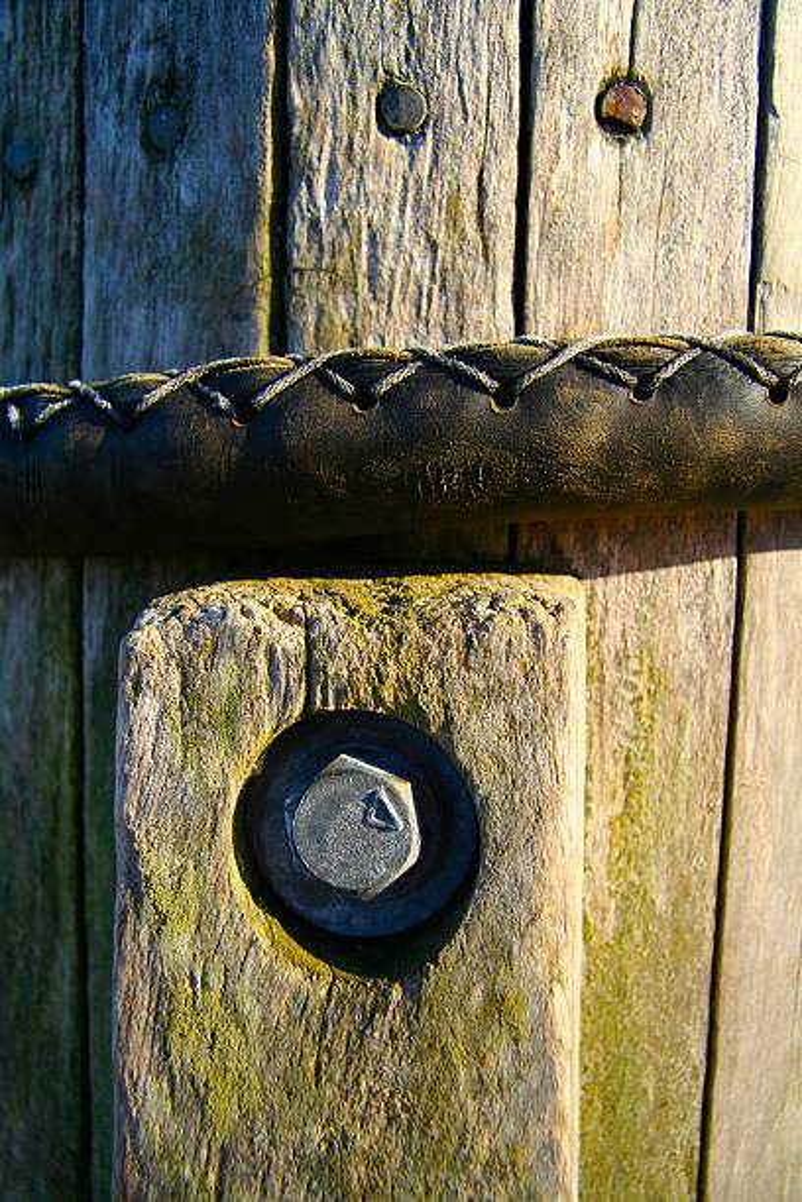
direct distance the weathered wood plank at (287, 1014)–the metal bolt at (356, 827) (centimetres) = 4
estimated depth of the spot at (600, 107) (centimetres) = 36
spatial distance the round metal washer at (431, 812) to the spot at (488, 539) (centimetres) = 7
